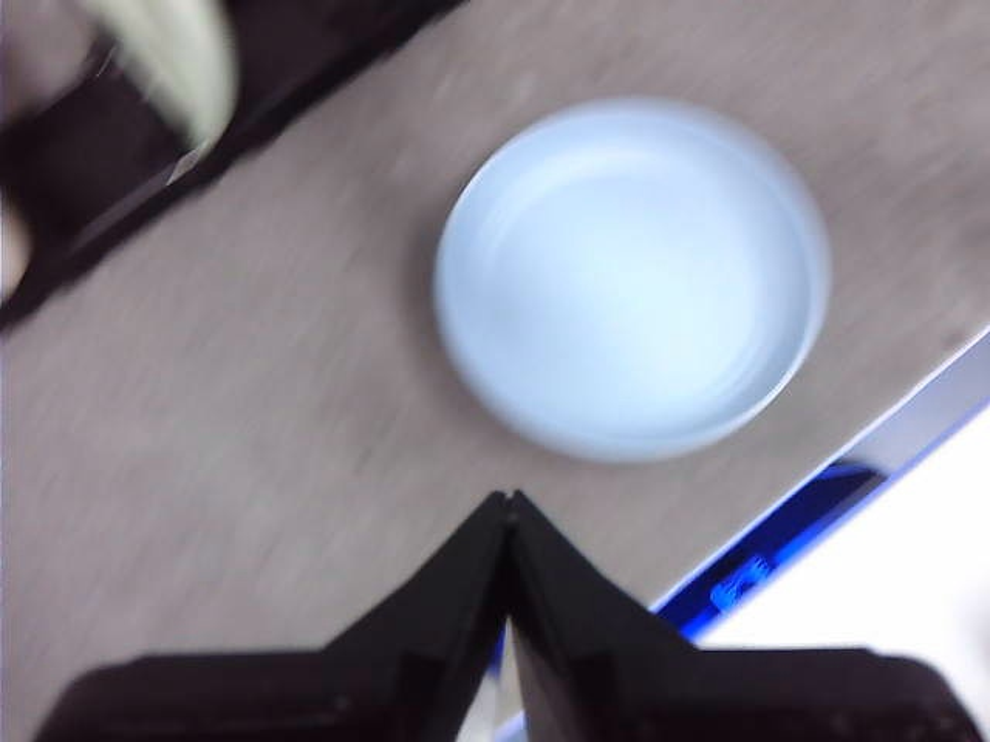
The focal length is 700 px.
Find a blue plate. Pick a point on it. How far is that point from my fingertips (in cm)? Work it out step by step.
Where the fingertips would meet: at (506, 514), depth ≈ 13.3 cm
Blue plate: at (631, 277), depth ≈ 38.7 cm
Ahead = object depth - fingertip depth = 38.7 - 13.3 = 25.4 cm
Right of the fingertips ≈ 6.9 cm
Down from the fingertips ≈ -7.9 cm
Total distance = √(ahead² + right² + down²) = √(25.4² + 6.9² + (-7.9)²) = 27.5 cm
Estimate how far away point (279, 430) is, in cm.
39.3
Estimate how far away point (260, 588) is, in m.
0.372
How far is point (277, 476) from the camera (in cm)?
38.6
